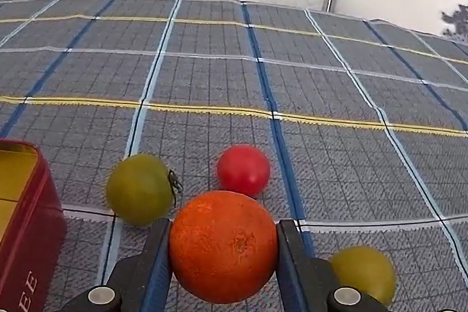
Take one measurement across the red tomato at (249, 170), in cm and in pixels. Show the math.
Physical span: about 3.1 cm
Endpoints: (217, 161), (270, 176)
Apparent span = sqrt((270 - 217)^2 + (176 - 161)^2) = 55 px
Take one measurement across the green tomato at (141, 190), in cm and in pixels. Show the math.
Physical span: about 3.7 cm
Endpoints: (117, 216), (166, 165)
Apparent span = sqrt((166 - 117)^2 + (216 - 165)^2) = 71 px
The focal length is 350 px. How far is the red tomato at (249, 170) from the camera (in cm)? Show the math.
Depth = focal length * physical span / apparent span = 350 * 3.1 / 55 = 19.7 cm
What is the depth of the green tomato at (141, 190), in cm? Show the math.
Depth = focal length * physical span / apparent span = 350 * 3.7 / 71 = 18.2 cm
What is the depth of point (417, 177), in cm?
23.6
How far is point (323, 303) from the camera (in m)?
0.072
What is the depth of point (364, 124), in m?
0.287
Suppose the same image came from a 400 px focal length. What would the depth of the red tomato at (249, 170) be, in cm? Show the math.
Depth = focal length * physical span / apparent span = 400 * 3.1 / 55 = 22.5 cm
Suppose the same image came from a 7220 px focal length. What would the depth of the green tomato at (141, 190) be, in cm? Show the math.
Depth = focal length * physical span / apparent span = 7220 * 3.7 / 71 = 376.3 cm
